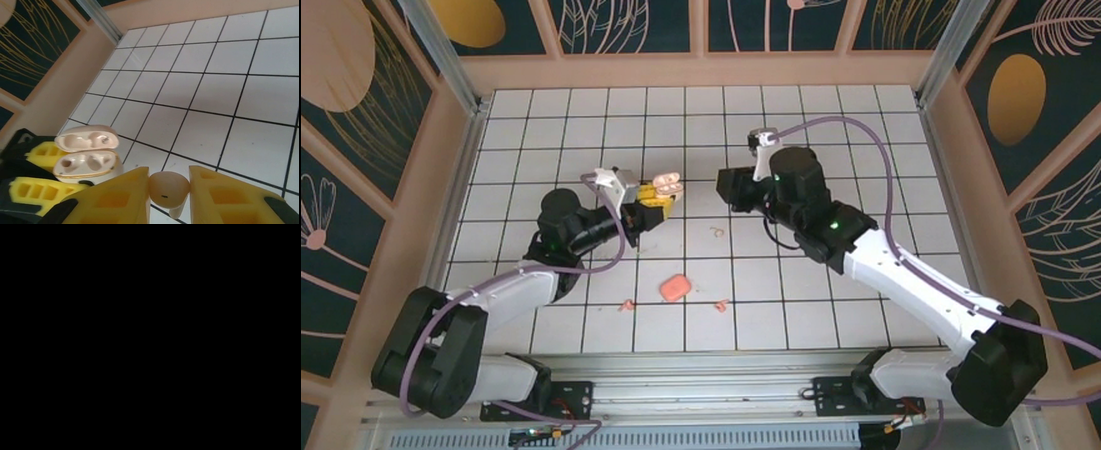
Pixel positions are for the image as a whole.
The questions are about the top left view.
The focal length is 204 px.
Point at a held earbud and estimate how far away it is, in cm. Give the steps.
Position in the image: (167, 184)
Edge pixels: (161, 207), (174, 172)
Size in the image = √((174 - 161)² + (207 - 172)²) = 37 px
True size ≈ 1.5 cm
Distance from the camera = focal length × true size / size in the image = 204 × 1.5 / 37 = 8.3 cm
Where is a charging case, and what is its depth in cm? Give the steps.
Position in the image: (85, 164)
Edge pixels: (87, 125), (87, 184)
Size in the image = 184 - 125 = 59 px
True size ≈ 4.5 cm
Distance from the camera = focal length × true size / size in the image = 204 × 4.5 / 59 = 15.6 cm
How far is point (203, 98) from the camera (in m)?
0.437
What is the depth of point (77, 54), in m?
0.731
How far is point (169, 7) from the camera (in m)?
0.616
